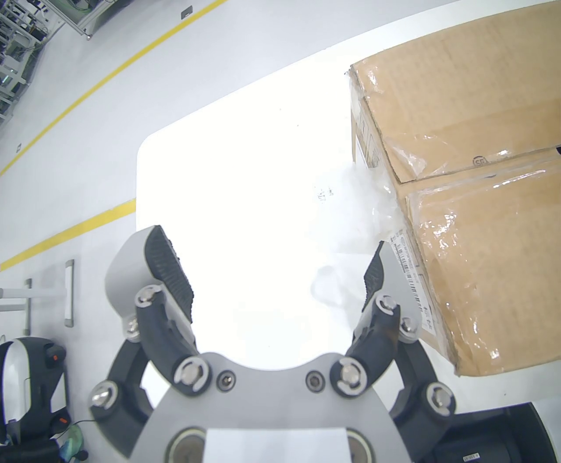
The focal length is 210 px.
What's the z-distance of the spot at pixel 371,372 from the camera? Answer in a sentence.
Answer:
The camera sees the spot at pixel 371,372 at a depth of 62 millimetres.
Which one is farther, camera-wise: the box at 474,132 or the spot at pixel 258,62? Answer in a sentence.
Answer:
As for the box at 474,132 and the spot at pixel 258,62, the farther away is the spot at pixel 258,62.
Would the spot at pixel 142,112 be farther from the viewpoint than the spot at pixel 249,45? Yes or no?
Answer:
Yes.
